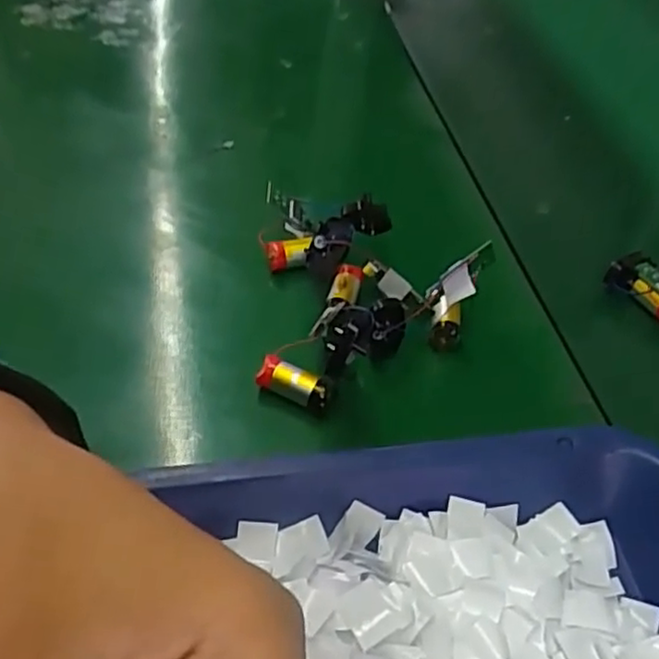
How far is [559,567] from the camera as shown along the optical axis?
0.872ft

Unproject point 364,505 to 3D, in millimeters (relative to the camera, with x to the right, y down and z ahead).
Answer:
(14, 69, 270)

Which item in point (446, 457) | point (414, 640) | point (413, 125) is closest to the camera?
point (414, 640)

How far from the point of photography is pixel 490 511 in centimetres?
27.7

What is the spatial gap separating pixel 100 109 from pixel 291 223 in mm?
200

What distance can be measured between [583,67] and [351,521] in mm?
631

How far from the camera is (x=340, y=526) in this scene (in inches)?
10.58

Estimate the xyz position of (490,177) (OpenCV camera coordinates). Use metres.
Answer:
(0.188, -0.177, 0.796)

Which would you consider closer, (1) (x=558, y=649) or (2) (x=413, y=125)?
(1) (x=558, y=649)

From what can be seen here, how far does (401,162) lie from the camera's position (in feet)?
1.840

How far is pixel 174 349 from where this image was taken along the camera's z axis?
413mm

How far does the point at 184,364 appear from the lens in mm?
417

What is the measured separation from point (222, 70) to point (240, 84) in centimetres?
3.0

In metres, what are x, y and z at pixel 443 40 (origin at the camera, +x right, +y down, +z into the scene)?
(0.115, -0.290, 0.689)

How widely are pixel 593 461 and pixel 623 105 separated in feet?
1.943

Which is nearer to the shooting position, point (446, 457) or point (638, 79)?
point (446, 457)

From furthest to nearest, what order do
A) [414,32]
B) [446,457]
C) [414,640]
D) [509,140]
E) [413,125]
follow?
[509,140]
[414,32]
[413,125]
[446,457]
[414,640]

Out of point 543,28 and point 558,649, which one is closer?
point 558,649

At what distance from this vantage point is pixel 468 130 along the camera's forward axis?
76.8cm

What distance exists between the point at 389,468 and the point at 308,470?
3.2 centimetres

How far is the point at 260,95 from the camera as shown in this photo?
56.7 cm

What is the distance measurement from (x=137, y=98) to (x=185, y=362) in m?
0.208

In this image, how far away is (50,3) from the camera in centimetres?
59.8
